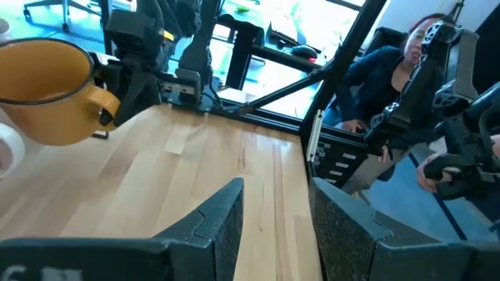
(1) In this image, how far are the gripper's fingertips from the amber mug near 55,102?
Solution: approx. 28.7 centimetres
